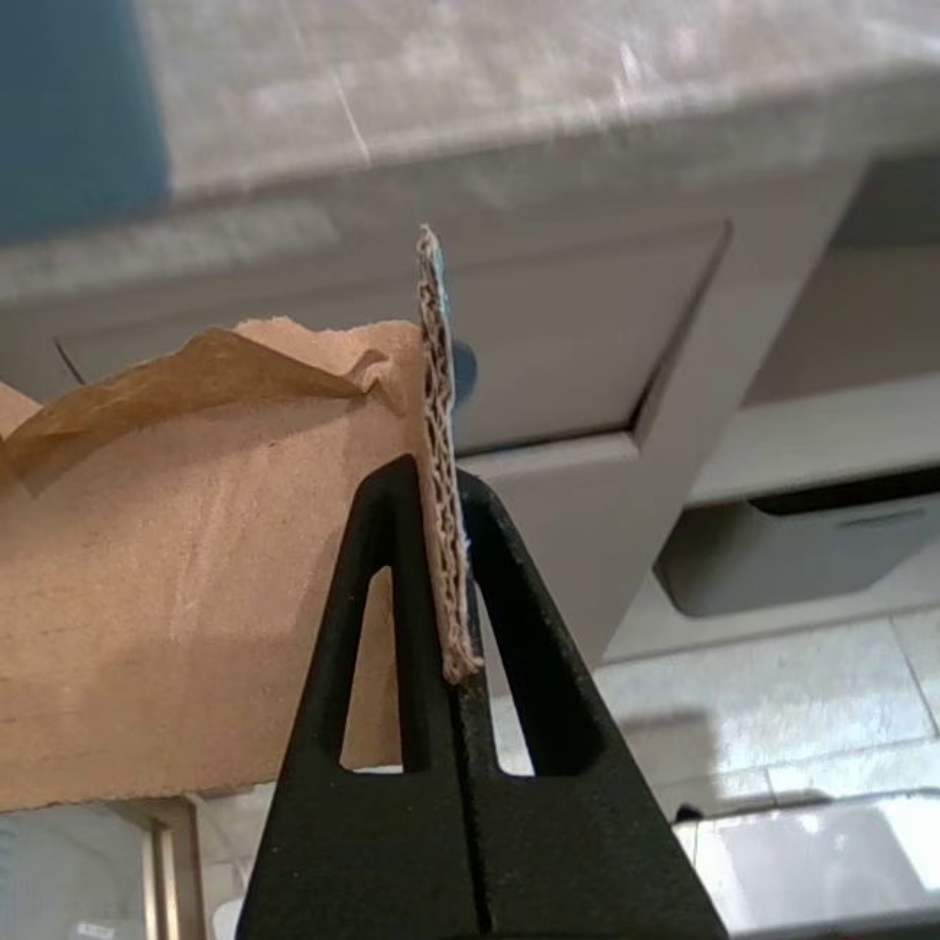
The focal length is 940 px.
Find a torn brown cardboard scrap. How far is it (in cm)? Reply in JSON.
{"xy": [140, 510], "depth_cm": 15.1}
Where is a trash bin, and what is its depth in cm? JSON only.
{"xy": [794, 546], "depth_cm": 87.4}
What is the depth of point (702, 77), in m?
0.305
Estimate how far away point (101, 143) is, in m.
0.265
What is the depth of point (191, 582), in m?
0.145
